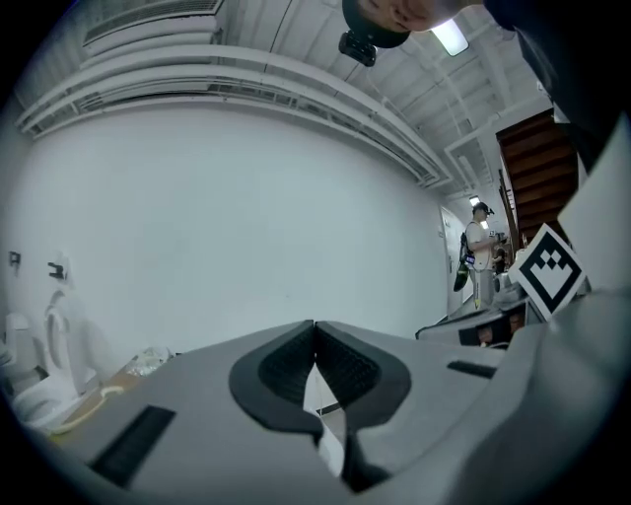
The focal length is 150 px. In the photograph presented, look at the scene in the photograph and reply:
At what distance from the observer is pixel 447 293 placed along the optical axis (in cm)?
200.3

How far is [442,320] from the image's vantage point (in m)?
1.826

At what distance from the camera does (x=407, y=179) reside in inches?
73.41

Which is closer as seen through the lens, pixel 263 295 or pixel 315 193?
pixel 263 295

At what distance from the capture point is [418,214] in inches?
71.56

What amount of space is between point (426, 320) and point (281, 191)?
226.4 cm

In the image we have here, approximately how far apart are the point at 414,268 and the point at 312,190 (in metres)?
1.466

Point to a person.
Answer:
[482,252]

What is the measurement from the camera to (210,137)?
0.807 meters

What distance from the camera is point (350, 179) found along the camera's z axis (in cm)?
131.0

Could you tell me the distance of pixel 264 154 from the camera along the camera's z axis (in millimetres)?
977

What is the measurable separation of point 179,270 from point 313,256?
2.727 ft

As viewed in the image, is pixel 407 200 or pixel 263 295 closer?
pixel 263 295

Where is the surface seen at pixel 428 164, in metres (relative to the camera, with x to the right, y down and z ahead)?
(1.546, -1.176, 1.556)

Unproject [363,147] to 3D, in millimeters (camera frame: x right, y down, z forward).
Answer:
(581, -1230, 1513)

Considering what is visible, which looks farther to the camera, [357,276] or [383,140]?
[383,140]

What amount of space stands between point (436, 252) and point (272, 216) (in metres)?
2.401

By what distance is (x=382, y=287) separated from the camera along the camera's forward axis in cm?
127.9
